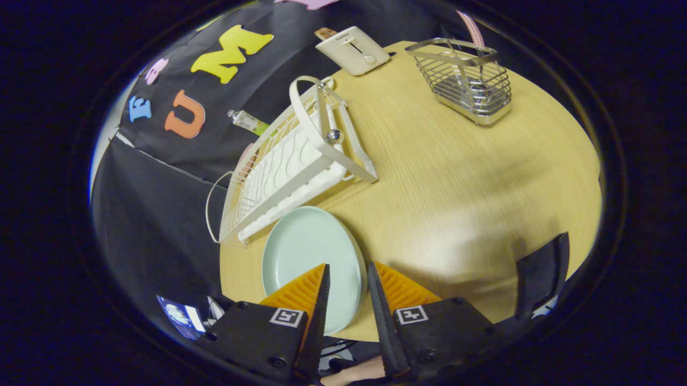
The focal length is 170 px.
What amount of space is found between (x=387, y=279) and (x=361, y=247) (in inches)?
2.49

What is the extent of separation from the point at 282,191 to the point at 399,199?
13.0cm

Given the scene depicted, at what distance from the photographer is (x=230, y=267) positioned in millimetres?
460

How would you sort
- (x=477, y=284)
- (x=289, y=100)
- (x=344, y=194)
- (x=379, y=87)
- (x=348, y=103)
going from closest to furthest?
(x=477, y=284)
(x=344, y=194)
(x=379, y=87)
(x=348, y=103)
(x=289, y=100)

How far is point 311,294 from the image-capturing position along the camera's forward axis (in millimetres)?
93

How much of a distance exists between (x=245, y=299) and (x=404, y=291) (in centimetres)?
45.6

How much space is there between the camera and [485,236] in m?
0.100

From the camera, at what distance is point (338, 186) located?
0.773 feet

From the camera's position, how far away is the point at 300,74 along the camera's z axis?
1.711 feet

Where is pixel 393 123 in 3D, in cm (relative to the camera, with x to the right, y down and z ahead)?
(6.5, -12.2, 22.1)

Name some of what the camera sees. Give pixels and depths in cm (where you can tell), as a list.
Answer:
- small tube [248, 122]: 44.8 cm
- cream toaster [352, 50]
- spoon [472, 31]
- white dish rack [292, 166]
- round wooden table [456, 177]: 13.7 cm
- wire basket [464, 81]

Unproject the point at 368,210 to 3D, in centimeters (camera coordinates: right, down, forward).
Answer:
(2.2, 1.7, 18.7)

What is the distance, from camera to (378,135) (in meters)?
0.229

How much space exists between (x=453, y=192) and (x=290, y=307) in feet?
0.525

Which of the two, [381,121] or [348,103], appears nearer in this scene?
[381,121]

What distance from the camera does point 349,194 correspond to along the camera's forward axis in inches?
8.57

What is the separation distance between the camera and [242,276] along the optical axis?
35.6 centimetres

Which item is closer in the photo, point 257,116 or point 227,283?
point 227,283
